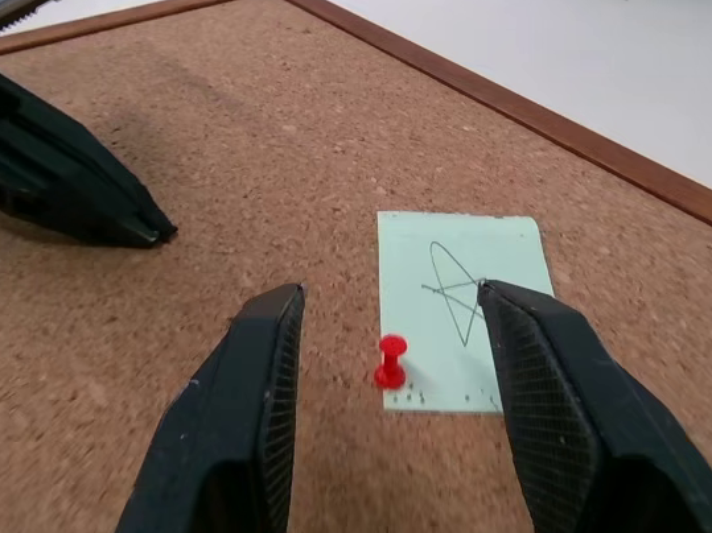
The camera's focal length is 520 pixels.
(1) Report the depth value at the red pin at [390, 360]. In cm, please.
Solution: 12.9
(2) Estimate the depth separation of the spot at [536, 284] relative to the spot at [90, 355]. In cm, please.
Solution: 2.4
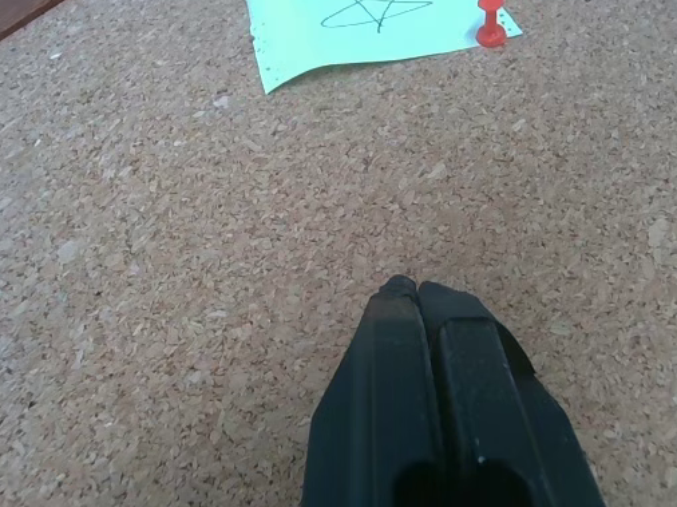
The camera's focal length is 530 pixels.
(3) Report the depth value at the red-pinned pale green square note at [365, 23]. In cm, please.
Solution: 15.5
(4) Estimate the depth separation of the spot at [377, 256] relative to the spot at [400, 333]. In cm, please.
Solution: 3.6
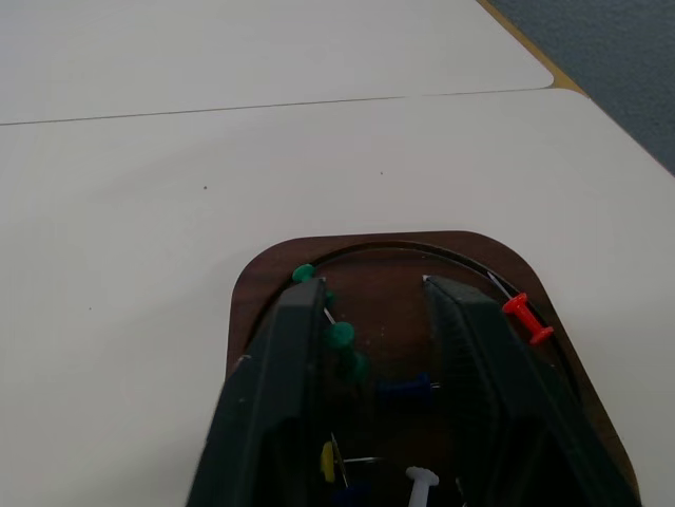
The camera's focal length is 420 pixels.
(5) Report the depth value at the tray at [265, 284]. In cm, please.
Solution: 12.8
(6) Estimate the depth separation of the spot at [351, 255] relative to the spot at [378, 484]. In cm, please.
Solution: 3.9
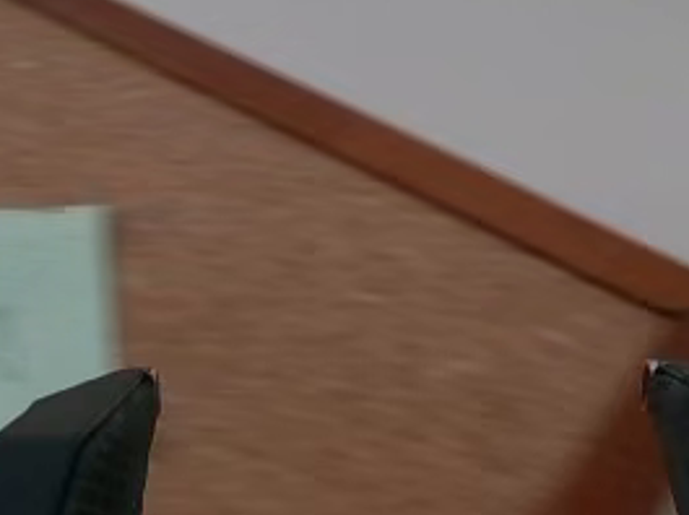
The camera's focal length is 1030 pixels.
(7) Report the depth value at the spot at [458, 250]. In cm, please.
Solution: 23.1
